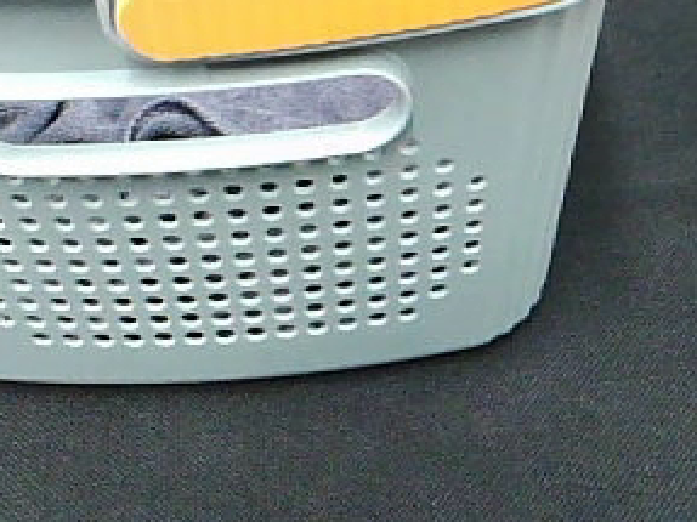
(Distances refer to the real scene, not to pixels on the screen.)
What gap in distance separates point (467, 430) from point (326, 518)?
58 mm

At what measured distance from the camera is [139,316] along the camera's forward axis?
15.39 inches

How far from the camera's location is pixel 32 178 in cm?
33.6

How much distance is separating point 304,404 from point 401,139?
0.419 feet

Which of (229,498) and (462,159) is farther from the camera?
(229,498)

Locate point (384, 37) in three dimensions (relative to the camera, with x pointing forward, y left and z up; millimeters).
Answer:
(292, -9, 55)

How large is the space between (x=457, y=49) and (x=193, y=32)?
7.1cm

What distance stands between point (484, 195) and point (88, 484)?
168 millimetres

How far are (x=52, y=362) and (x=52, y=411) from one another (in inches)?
0.84

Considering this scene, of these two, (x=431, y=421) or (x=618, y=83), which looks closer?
(x=431, y=421)

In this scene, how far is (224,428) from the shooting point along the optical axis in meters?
0.421

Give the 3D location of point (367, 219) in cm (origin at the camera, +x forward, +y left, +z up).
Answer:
(36.5, -0.6, 1.3)

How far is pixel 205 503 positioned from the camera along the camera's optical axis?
1.320 feet

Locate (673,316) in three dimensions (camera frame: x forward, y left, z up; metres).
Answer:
(0.445, -0.120, -0.020)

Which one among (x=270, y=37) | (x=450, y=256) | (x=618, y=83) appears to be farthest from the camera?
(x=618, y=83)

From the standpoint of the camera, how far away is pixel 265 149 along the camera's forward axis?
1.078ft

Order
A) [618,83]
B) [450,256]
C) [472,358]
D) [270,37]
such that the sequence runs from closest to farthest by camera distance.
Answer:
[270,37] → [450,256] → [472,358] → [618,83]

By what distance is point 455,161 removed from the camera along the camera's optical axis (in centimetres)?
34.8

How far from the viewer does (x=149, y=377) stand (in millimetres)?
421

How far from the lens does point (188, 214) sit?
0.351 metres

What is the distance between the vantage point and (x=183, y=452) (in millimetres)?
415

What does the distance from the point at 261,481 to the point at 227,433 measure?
0.075 ft

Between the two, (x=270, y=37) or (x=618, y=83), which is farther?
(x=618, y=83)
